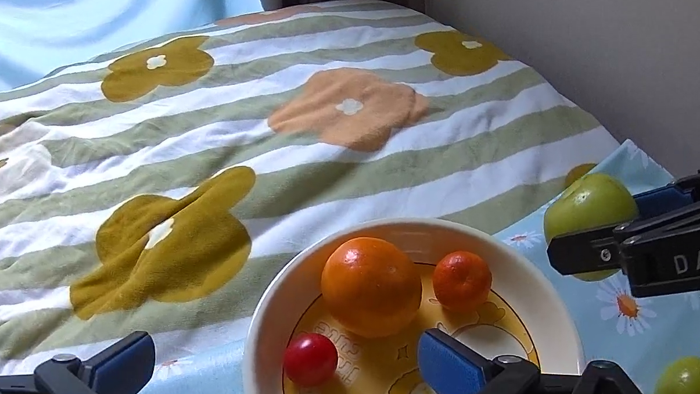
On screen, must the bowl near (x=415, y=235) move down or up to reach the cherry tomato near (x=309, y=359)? down
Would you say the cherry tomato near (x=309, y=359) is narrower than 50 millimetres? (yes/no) Yes.
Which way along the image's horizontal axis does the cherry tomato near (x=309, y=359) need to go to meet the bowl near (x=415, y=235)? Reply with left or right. right
